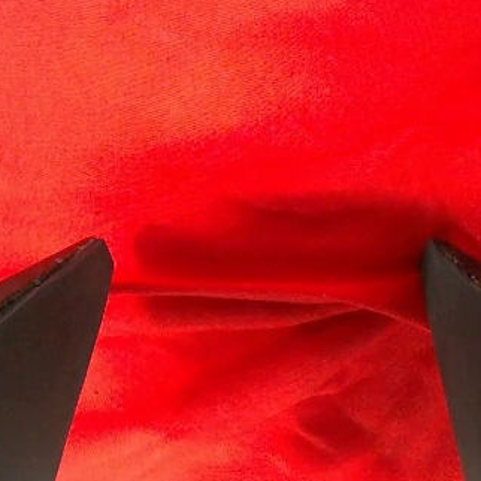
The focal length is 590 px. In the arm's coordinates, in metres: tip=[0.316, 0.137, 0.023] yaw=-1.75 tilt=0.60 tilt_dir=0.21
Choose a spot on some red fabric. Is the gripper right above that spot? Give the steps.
Red fabric: pixel (265, 57)
Where the gripper would land: (276, 238)
Offset right in the picture ~ -0.003 m
Offset up in the picture ~ 0.048 m
Picture right, in the arm's axes = (cos(yaw), sin(yaw)) = (cos(-1.75), sin(-1.75)) = (-0.178, -0.984)
Picture up, in the arm's axes = (-sin(yaw), cos(yaw)) = (0.984, -0.178)
Move = offset right * picture right + offset up * picture up = -0.003 * (-0.178, -0.984) + 0.048 * (0.984, -0.178) = (0.048, -0.006) m
New position = tip + move = (0.316, 0.137) + (0.048, -0.006) = (0.364, 0.131) m
Length of the move = sqrt(0.048**2 + (-0.006)**2) = 0.048 m
Lined up (within 0.02 m)? 0.048 >= 0.02, so no
